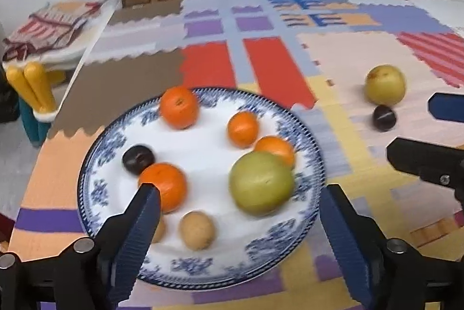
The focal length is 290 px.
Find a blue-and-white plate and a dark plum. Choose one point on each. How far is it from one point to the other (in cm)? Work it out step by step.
Blue-and-white plate: at (281, 247), depth ≈ 18.6 cm
Dark plum: at (137, 159), depth ≈ 23.4 cm
Offset in the image plane ≈ 12.8 cm
Depth offset = 23.4 − 18.6 = 4.8 cm
Straight-line distance = √(offset in the image plane² + depth offset²) = √(12.8² + 4.8²) = 13.7 cm
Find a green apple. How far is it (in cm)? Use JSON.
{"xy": [262, 181], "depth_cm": 19.1}
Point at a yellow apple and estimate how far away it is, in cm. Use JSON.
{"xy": [385, 84], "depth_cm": 28.8}
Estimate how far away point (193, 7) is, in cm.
56.8
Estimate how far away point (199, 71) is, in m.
0.379
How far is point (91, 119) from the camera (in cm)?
31.2
